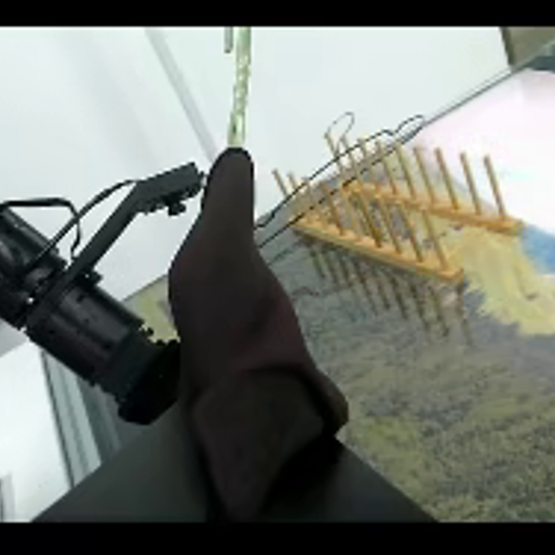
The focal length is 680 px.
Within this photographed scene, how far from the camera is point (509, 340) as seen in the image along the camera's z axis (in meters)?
0.71

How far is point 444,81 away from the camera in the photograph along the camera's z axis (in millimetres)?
1308

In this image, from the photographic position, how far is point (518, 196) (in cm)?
95.5

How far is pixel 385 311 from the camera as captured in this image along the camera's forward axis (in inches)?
33.25

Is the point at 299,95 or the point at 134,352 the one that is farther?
the point at 299,95

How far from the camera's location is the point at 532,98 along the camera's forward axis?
121.0cm

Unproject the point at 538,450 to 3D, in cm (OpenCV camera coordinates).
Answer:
(22.1, 14.7, 58.4)

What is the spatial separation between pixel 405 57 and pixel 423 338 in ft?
2.24

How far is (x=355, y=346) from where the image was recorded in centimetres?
80.5

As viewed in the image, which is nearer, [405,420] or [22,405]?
[405,420]

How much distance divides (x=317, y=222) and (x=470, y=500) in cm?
63.8

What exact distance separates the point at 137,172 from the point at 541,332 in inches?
29.21

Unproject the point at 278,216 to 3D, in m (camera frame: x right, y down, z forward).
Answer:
(0.002, -0.108, 1.218)

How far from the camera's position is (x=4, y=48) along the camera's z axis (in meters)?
1.04

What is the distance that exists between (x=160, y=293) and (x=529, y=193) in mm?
595

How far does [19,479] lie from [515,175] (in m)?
0.80

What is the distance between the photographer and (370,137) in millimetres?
1299

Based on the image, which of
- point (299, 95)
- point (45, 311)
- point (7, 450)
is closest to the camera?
point (45, 311)

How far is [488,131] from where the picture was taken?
1.17m

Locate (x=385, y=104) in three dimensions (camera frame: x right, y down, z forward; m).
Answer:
(0.198, -0.320, 1.289)

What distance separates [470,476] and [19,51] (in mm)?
904

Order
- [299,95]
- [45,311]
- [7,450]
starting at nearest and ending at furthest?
1. [45,311]
2. [7,450]
3. [299,95]
